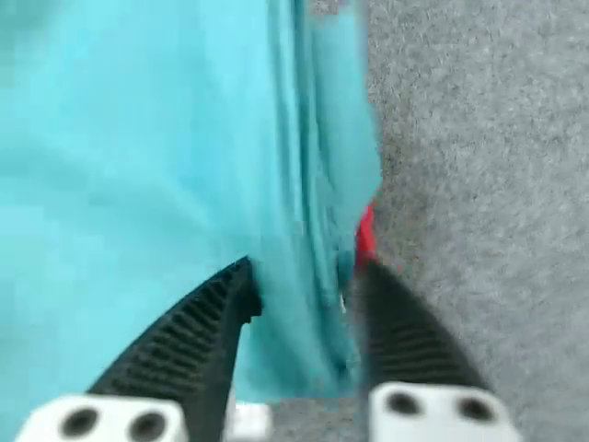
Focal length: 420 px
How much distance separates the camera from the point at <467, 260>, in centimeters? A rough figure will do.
around 24 centimeters

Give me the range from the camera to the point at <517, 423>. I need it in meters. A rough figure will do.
around 0.23 meters

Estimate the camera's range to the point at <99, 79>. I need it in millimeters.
around 191 millimeters

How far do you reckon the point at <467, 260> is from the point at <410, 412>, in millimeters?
around 182 millimeters

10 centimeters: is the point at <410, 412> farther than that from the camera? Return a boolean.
false

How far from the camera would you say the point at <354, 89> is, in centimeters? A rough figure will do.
around 15 centimeters

